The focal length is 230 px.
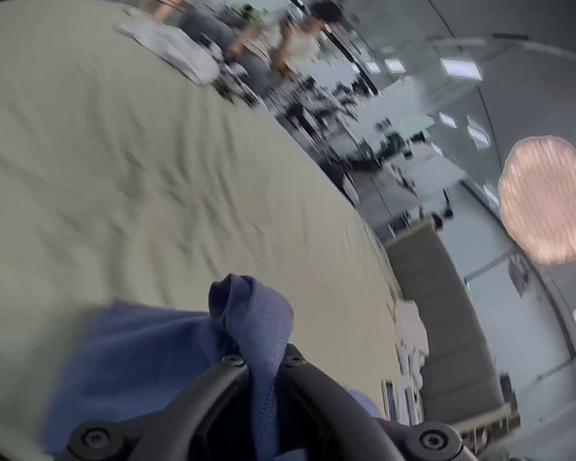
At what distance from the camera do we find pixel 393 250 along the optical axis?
53.93 inches

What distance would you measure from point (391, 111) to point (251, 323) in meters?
6.690

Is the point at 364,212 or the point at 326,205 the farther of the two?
the point at 364,212

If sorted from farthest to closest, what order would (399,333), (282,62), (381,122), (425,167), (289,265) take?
1. (381,122)
2. (425,167)
3. (282,62)
4. (399,333)
5. (289,265)

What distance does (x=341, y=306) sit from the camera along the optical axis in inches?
19.64

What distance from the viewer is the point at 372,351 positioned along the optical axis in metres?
0.524

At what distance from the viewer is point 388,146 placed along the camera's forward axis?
2664mm

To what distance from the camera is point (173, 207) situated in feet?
0.848

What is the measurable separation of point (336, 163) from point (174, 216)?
9.337 feet

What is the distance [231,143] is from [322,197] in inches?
17.46

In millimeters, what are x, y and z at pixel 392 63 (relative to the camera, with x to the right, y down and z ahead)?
(3257, -5068, 5424)

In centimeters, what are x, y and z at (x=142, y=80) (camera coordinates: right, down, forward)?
(-27.8, -30.6, 33.5)

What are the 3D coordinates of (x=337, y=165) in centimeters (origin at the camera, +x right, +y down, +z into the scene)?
(63.4, -83.2, 283.8)

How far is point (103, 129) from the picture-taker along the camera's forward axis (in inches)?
8.55

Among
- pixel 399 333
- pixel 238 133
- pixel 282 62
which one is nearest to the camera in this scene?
pixel 238 133

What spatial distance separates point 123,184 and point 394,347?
2.891 feet

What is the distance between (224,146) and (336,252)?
41.2 cm

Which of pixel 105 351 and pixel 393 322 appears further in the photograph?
pixel 393 322

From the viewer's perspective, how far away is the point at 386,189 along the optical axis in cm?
352.3

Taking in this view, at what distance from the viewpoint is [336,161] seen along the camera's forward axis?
2.906 m

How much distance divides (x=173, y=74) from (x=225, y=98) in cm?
19.8

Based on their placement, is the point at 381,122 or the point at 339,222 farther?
the point at 381,122

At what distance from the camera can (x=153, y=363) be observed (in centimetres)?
12.8
